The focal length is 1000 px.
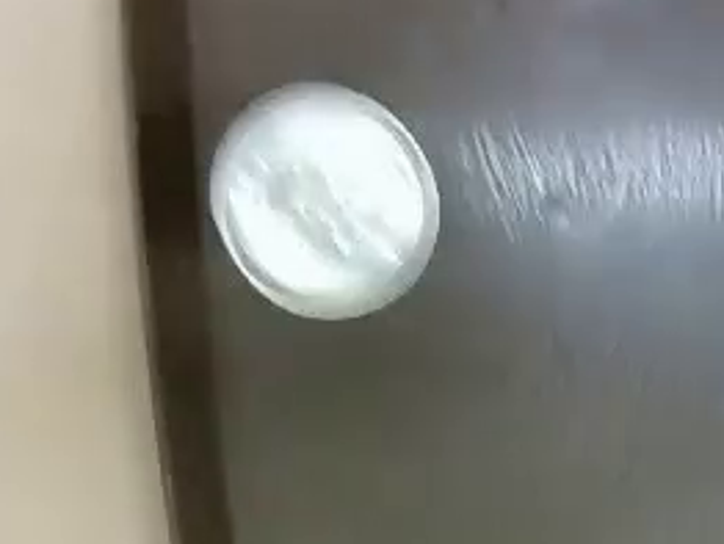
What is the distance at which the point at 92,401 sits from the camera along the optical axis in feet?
1.22

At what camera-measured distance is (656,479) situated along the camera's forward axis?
1.210ft

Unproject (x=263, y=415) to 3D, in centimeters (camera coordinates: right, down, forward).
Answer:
(-3.7, 5.2, 36.7)

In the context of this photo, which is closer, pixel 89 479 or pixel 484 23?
pixel 484 23

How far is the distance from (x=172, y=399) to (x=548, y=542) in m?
0.15

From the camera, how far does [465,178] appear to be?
1.154 feet

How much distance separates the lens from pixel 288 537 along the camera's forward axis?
375 mm

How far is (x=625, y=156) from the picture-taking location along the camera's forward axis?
1.147 feet

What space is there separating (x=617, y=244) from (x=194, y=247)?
0.495ft

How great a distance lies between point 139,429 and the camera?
14.62 inches

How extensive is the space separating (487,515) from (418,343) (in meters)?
0.07

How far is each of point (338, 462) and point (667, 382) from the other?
0.13 m

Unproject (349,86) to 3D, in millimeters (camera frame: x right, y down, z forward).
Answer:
(-5, -65, 347)

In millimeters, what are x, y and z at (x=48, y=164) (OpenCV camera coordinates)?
(-115, -42, 357)

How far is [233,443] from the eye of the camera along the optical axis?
0.37 metres

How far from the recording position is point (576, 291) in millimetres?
358

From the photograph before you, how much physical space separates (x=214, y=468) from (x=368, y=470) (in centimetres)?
5.8

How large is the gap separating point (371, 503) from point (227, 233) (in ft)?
0.55

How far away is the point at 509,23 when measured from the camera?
13.51 inches
